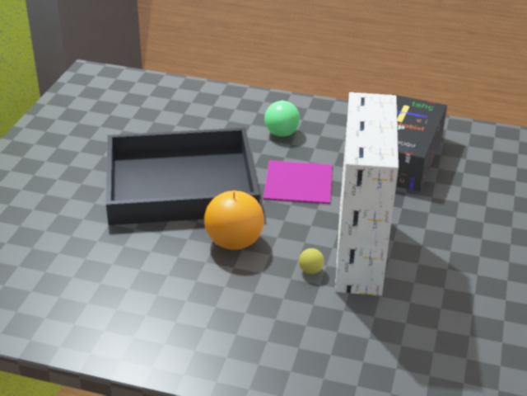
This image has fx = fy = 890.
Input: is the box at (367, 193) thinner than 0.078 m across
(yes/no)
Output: Yes.
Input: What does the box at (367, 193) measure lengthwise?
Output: 0.256 m.
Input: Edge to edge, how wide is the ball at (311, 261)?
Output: 0.032 m.
